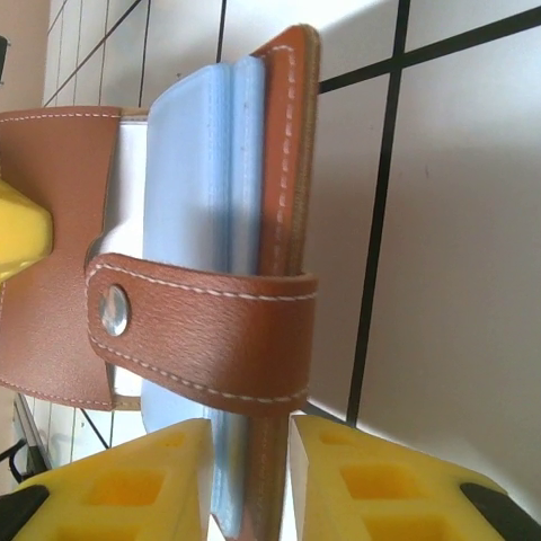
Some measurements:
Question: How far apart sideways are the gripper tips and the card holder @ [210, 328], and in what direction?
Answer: Left 0.7 cm.

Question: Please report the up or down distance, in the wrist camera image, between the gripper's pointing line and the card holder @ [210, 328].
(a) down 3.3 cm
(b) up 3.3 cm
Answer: (b) up 3.3 cm

